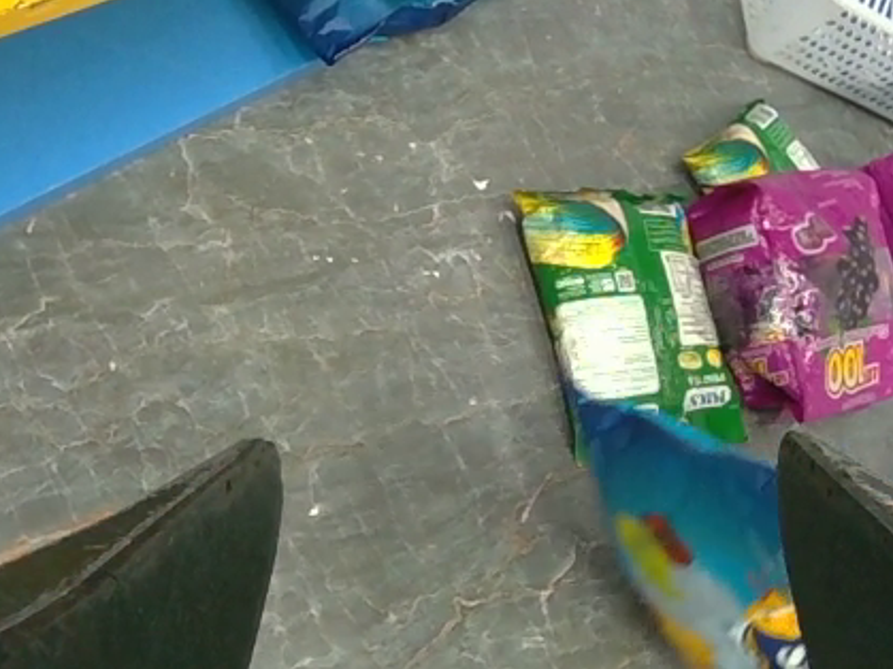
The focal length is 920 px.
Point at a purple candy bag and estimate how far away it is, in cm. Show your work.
Pixel: (789, 233)
Edges: (776, 177), (833, 411)
Size in the image = sqrt((833 - 776)**2 + (411 - 177)**2) = 241 px
Physical size ~ 14.9 cm
Distance from the camera = focal length * physical size / size in the image = 920 * 14.9 / 241 = 56.9 cm
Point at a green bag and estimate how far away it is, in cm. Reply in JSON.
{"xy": [606, 239], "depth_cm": 53.8}
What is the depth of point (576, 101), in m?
0.63
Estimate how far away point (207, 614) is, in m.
0.12
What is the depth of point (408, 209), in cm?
51.2
